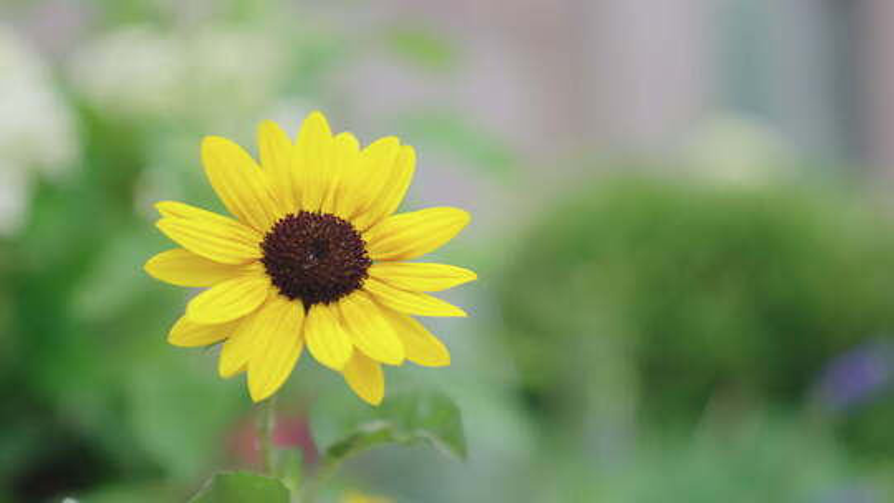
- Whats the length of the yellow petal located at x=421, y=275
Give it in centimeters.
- About 2.9 cm
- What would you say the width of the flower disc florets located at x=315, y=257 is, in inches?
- About 1.2 in
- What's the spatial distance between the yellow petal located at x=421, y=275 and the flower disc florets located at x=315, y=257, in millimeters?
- About 29 mm
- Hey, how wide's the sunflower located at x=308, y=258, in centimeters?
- About 8.6 cm
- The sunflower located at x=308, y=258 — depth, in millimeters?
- About 392 mm
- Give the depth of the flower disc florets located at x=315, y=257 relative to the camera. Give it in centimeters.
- About 39.2 cm
